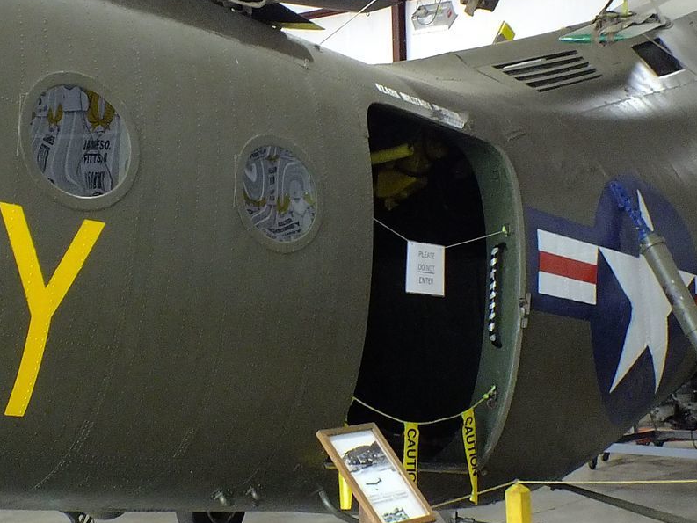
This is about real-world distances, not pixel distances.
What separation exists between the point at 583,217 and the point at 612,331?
693mm

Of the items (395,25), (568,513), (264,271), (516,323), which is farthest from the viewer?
(395,25)

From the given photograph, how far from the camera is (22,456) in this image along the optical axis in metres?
4.24

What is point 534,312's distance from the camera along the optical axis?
664cm

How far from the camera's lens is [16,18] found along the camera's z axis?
4.13 meters

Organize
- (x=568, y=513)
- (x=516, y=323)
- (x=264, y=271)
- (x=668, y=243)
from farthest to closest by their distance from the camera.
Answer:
(x=568, y=513)
(x=668, y=243)
(x=516, y=323)
(x=264, y=271)

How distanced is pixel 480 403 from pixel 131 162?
2.93 meters

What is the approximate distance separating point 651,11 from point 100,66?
499 cm

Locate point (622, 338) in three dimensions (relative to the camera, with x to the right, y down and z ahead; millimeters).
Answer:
(1580, 434, 7517)

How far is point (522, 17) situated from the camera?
1184 inches

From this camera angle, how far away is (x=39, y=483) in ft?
14.5

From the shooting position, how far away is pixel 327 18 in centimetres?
2977

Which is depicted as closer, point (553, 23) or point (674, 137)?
point (674, 137)

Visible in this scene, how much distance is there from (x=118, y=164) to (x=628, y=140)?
187 inches

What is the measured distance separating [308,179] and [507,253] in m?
1.83

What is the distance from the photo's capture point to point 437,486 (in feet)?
21.4

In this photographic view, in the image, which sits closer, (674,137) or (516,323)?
(516,323)

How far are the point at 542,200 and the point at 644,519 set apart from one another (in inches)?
209

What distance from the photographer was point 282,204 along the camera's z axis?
16.8 feet

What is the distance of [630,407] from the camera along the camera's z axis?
785 centimetres

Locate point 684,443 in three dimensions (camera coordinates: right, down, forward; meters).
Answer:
(3.42, 1.83, 13.46)

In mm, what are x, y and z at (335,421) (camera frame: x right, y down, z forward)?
(-65, 690, 5539)
